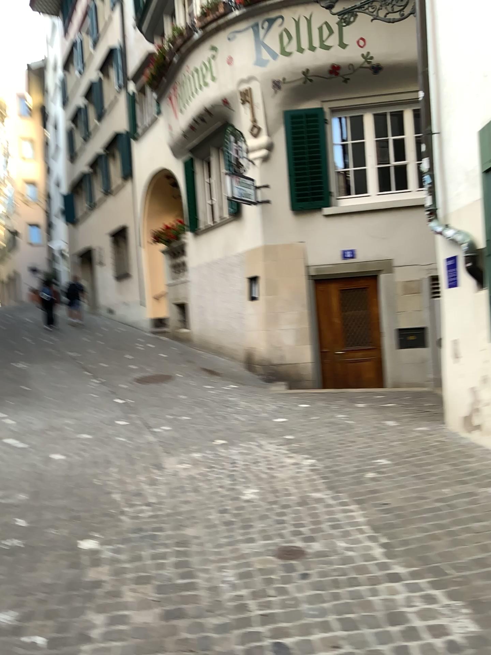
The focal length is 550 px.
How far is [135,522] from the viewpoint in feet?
11.1

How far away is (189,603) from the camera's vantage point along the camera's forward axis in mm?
2469

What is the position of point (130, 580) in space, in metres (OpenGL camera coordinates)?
(-0.56, -1.27, -2.68)

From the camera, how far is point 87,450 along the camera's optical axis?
4.80 meters

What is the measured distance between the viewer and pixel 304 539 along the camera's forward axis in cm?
299

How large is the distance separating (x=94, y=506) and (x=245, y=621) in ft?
5.46

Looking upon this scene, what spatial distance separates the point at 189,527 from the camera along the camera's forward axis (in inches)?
129

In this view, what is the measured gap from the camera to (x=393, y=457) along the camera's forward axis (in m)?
4.33

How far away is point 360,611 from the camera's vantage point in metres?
2.30

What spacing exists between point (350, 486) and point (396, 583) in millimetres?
1304

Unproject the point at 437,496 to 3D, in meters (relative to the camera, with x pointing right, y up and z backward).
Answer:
(1.21, -1.10, -3.44)

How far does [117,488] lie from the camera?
156 inches

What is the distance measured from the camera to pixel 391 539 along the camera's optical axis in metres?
2.89

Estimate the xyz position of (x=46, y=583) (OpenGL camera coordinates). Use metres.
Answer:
(-0.97, -1.28, -2.67)
